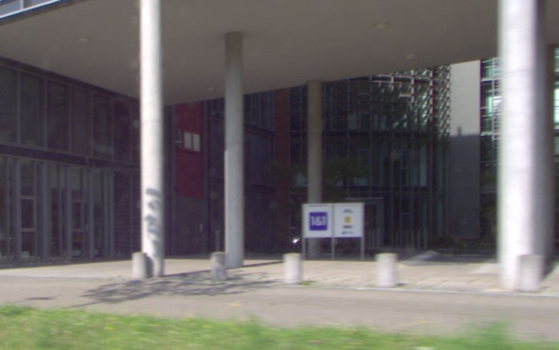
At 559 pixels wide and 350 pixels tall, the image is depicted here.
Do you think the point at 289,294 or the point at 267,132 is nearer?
the point at 289,294

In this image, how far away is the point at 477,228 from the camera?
145 ft

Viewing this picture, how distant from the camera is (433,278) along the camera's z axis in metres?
15.4

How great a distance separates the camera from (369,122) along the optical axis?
42749mm

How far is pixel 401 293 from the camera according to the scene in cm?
1157

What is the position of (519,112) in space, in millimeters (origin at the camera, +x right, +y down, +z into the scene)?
(4175, -1006, 12317)

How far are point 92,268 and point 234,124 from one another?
6497 millimetres

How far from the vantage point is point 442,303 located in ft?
33.6

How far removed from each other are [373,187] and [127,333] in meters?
36.6

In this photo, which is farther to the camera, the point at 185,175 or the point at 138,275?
the point at 185,175

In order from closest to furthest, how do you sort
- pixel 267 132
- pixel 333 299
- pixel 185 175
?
pixel 333 299 → pixel 185 175 → pixel 267 132

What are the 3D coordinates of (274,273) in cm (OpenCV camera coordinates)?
(-16, 259, 1730)

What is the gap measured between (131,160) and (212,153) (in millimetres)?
7425

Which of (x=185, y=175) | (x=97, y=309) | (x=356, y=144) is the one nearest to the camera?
(x=97, y=309)

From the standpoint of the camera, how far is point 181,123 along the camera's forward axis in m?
31.6

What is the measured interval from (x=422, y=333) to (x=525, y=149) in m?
5.85

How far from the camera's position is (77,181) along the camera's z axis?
85.8ft

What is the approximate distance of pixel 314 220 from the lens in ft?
78.2

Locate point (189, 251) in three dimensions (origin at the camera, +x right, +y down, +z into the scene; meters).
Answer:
(-4.60, 3.69, 31.62)

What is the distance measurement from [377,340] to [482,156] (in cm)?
4054

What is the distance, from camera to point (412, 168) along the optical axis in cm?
4348

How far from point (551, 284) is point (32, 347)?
430 inches

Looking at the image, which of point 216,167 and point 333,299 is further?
point 216,167
